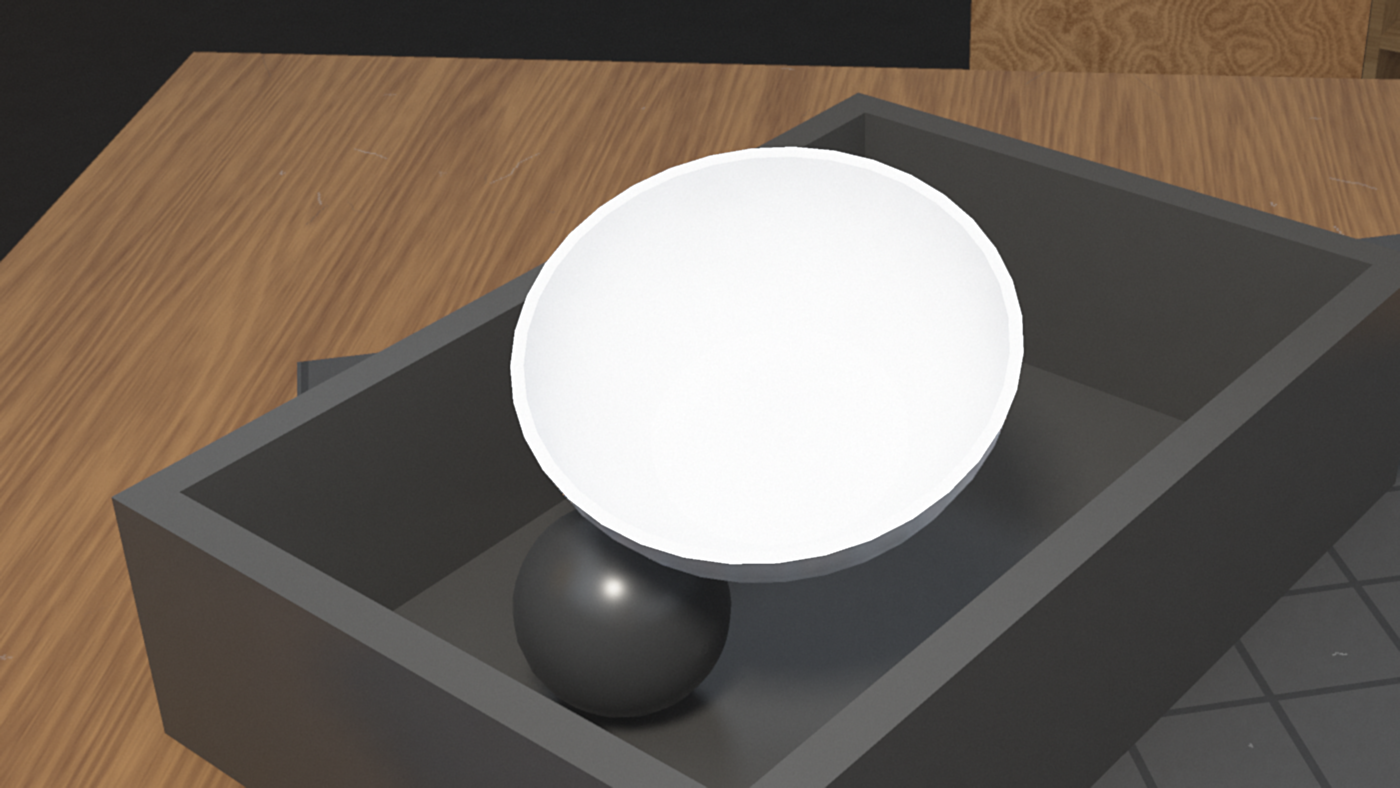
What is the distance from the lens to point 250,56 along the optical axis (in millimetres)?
951

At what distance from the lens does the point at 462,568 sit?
0.605 metres

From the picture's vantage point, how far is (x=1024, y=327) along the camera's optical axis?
2.239 feet

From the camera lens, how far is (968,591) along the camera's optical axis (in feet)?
1.922

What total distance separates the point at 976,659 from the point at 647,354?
0.472 feet

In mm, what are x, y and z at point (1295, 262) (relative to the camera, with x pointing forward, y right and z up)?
(604, 171, 38)

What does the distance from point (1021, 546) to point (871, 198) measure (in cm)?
12.2

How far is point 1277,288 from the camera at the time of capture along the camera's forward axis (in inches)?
24.08

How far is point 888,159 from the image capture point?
691mm

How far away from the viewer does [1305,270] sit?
1.977 ft

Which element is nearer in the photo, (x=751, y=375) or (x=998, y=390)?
(x=998, y=390)

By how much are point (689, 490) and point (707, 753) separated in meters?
0.067

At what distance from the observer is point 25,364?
722mm

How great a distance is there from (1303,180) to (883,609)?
0.317m

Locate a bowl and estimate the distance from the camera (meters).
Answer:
[768, 362], 0.556 meters

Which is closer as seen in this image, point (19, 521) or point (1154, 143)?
point (19, 521)

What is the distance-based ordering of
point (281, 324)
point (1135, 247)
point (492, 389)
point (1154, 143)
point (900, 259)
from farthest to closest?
1. point (1154, 143)
2. point (281, 324)
3. point (1135, 247)
4. point (492, 389)
5. point (900, 259)

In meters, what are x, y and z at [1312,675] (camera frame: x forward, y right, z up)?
(0.554, 0.161, -0.074)
